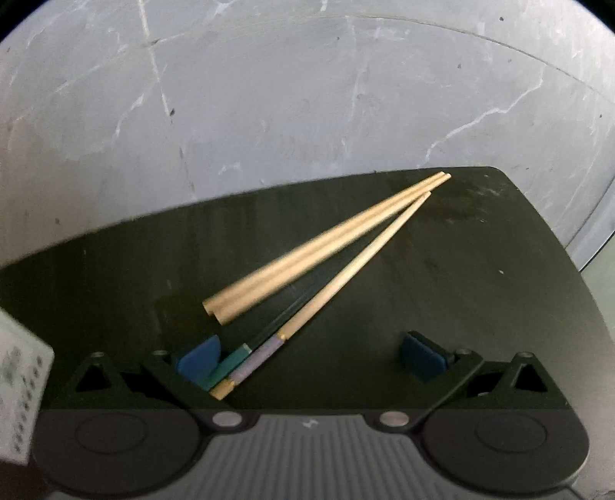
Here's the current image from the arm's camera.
Find the depth of the point at 311,155. In cm, please. Answer: 23.0
Straight-line distance, the point at 311,155 to the point at 294,95? In cm, please. Answer: 5.7
I need to know if the point at 240,177 is closer than 9 centimeters to the camera. Reply YES or NO. Answer: NO
Which has the larger distance to the camera, the point at 206,30 or the point at 375,87? Answer: point at 375,87
